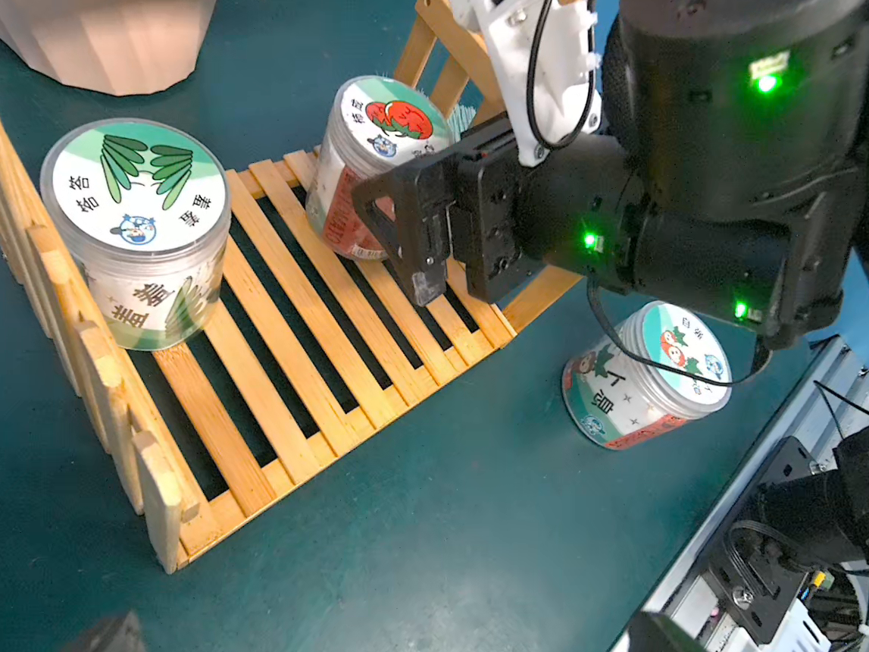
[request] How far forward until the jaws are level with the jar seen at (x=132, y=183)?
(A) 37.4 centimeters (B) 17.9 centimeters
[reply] (B)
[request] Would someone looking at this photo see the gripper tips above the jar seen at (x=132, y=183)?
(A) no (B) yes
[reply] (A)
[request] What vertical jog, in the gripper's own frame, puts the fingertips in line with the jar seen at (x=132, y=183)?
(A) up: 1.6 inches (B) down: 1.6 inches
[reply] (A)
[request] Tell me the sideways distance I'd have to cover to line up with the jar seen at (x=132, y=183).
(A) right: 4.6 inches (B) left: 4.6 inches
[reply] (B)
